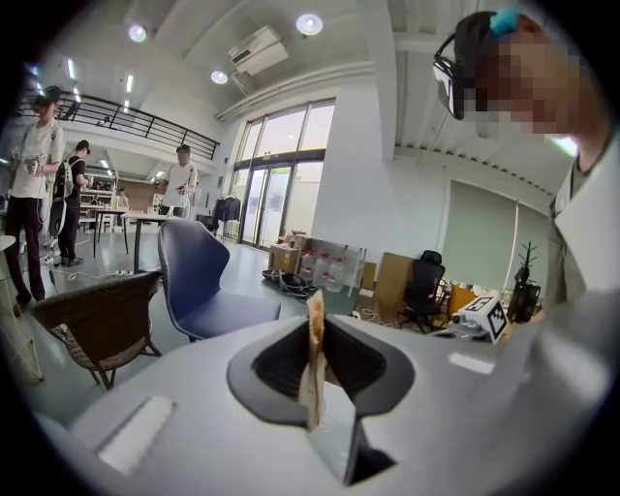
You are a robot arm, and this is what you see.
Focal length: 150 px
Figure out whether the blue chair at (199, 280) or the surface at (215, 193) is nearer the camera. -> the blue chair at (199, 280)
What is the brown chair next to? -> The brown chair is next to a blue chair.
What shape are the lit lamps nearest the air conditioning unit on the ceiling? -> Round
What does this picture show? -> A wide-angle view of a bright, high-ceilinged indoor space with several people, chairs and tables, and a dark gripper holding a thin tan item in the foreground.
